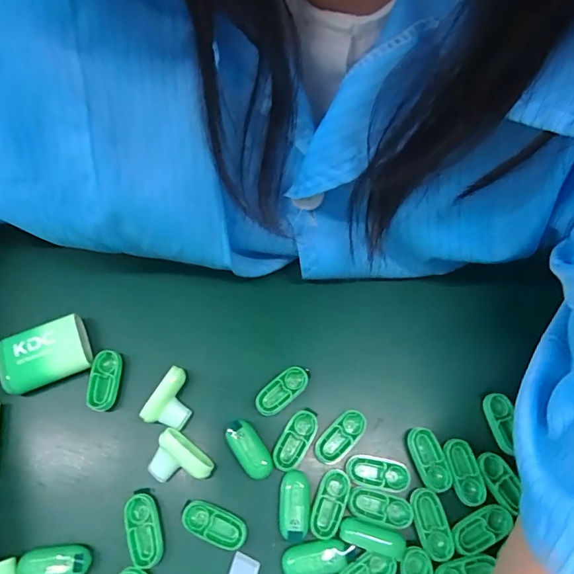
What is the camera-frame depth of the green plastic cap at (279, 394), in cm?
25.4
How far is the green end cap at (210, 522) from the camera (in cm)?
22.8
